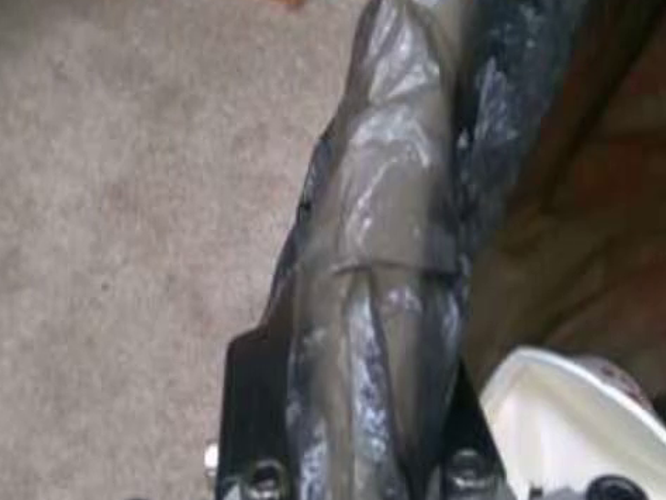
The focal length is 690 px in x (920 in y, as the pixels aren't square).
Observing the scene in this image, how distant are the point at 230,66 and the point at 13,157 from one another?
10.86 inches

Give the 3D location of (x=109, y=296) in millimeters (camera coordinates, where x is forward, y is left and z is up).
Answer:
(638, 210, -33)

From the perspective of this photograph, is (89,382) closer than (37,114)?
Yes

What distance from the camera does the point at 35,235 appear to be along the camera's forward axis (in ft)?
2.176

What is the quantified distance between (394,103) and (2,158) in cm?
69.0

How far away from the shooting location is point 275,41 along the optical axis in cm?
90.8

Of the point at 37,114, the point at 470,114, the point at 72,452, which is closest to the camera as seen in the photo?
the point at 470,114

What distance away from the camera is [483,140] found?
143 mm

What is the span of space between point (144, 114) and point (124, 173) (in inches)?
3.19

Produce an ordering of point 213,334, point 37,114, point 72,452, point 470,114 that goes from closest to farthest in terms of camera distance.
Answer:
point 470,114 → point 72,452 → point 213,334 → point 37,114

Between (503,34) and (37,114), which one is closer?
(503,34)

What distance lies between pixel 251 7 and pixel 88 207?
355 millimetres

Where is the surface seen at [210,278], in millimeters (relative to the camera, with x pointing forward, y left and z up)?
(671, 119, -21)

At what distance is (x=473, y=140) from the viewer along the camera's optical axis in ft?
0.460

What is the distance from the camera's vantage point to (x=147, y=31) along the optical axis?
2.889ft

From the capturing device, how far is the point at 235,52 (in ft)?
2.890

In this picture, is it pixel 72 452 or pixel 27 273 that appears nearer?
pixel 72 452

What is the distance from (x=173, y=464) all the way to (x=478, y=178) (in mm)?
462

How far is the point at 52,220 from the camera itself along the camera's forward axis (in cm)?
67.7

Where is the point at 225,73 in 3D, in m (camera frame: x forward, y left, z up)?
(0.855, 0.131, 0.162)

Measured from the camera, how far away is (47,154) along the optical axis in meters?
0.729

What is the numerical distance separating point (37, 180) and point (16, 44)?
0.191 meters

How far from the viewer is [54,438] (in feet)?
1.794
